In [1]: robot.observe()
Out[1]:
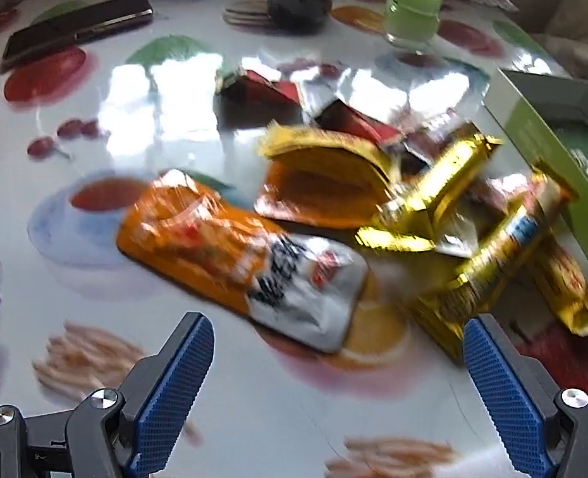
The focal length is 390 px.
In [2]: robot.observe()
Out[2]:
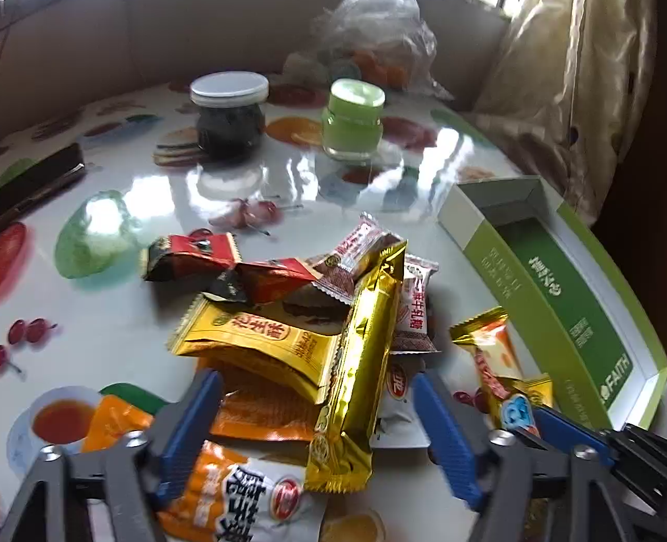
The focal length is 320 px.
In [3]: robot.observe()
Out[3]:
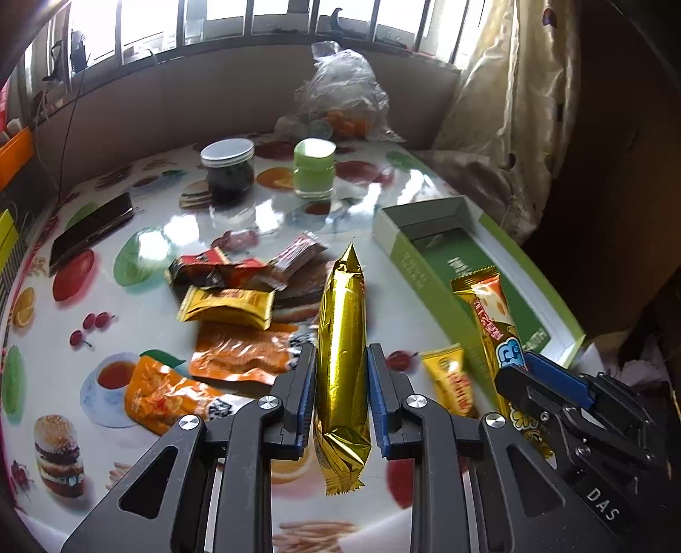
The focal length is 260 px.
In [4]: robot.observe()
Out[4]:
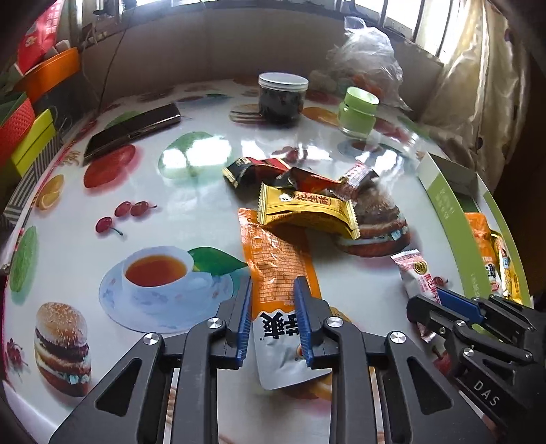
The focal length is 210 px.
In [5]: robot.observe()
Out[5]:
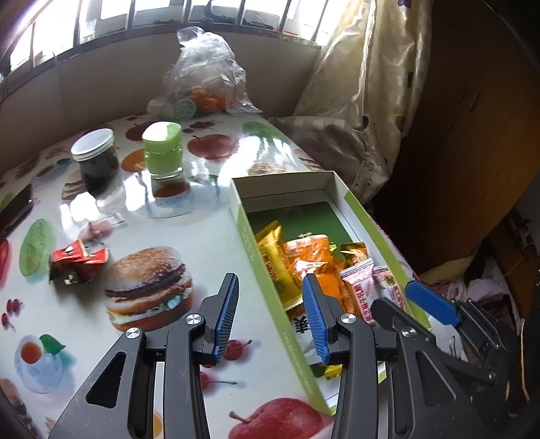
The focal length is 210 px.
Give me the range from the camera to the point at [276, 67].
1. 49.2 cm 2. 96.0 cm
1
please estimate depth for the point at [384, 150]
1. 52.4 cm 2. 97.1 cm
1
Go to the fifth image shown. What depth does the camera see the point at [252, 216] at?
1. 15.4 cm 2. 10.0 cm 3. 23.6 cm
3
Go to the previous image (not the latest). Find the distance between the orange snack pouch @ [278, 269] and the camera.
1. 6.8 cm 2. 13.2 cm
2
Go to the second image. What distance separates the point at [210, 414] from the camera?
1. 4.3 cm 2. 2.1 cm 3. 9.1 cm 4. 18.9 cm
3
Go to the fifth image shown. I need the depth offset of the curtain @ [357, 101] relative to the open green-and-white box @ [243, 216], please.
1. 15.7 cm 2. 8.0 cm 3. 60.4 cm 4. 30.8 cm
4
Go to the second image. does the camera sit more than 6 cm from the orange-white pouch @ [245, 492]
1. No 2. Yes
2
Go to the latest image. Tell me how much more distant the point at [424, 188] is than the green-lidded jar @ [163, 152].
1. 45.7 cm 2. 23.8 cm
1
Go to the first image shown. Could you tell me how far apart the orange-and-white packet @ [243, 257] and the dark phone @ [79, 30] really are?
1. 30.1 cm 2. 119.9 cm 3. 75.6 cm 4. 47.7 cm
1
